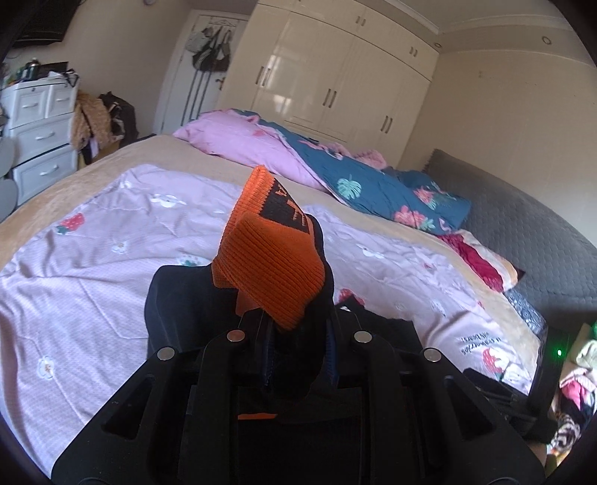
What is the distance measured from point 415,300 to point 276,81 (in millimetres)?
2530

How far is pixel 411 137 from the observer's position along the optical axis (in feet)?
8.52

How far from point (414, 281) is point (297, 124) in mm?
2364

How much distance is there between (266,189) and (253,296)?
53 millimetres

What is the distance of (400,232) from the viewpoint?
99.8cm

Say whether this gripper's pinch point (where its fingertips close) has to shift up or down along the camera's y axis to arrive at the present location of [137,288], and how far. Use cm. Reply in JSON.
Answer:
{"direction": "down", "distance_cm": 3.8}

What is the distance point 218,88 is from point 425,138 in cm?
277.7

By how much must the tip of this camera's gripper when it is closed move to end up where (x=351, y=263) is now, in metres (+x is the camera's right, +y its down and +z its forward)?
(0.136, 0.031, 0.446)

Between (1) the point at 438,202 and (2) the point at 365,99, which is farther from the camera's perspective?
(2) the point at 365,99

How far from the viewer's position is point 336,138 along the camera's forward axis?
257.9 cm

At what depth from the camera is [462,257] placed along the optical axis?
1.08 metres

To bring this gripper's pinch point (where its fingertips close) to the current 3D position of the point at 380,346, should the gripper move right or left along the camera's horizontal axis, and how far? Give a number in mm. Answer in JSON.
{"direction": "right", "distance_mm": 29}

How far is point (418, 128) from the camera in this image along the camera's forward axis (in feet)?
8.08

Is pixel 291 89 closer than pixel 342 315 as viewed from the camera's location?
No

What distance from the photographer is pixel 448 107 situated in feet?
6.33

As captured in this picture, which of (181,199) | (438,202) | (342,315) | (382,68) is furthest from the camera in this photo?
(382,68)

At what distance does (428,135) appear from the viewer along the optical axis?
7.490 feet

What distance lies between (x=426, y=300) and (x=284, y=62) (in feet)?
8.53

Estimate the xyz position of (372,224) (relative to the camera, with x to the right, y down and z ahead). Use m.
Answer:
(0.316, -0.055, 0.940)

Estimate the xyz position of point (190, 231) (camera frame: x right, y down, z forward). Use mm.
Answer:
(-221, -13, 435)

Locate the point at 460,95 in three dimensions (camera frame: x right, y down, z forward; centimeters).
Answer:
(184.3, -161.8, 173.9)

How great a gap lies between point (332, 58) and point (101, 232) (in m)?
2.74

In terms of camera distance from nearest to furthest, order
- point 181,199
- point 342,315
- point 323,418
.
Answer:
point 342,315, point 323,418, point 181,199

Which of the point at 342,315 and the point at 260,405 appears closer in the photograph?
the point at 342,315

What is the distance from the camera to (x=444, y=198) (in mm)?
1255

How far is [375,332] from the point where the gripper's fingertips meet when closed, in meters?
0.31

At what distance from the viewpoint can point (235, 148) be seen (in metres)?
1.04
